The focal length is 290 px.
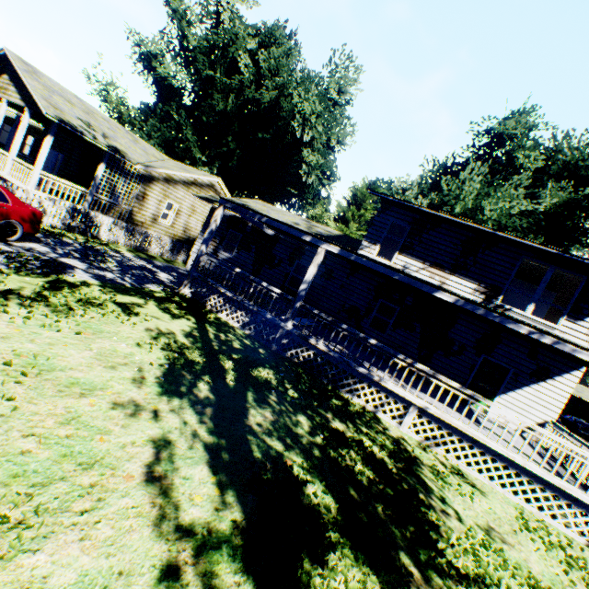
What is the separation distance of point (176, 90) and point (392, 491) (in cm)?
5924

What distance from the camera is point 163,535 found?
121 inches

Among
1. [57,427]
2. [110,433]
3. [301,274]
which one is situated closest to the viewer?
[57,427]

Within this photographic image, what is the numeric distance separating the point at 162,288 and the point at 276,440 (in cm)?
879

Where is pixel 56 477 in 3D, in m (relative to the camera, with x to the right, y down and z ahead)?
(-2.54, 1.95, 3.14)

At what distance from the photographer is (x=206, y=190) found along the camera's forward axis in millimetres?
22391

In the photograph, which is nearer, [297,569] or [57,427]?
[297,569]

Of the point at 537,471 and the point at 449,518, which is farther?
the point at 537,471

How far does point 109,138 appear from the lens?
53.7 ft

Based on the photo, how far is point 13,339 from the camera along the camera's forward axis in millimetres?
4938

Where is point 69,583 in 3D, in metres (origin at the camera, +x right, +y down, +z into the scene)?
(-1.84, 2.36, 2.40)

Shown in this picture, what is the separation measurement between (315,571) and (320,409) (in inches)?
177

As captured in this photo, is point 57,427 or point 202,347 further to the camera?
point 202,347

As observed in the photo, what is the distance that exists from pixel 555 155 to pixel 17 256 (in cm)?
4157

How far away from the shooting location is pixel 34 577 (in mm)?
2342

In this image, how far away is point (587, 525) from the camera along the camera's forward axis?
787 centimetres

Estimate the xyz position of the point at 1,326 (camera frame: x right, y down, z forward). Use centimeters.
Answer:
(-509, 55, 512)

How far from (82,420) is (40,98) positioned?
53.6 ft

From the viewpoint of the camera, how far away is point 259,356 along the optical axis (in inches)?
381

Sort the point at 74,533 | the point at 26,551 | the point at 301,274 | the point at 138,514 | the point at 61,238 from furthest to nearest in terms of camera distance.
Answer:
1. the point at 301,274
2. the point at 61,238
3. the point at 138,514
4. the point at 74,533
5. the point at 26,551

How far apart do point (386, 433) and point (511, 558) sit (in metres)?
3.37

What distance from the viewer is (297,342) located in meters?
10.7

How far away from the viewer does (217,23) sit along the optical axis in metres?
44.5
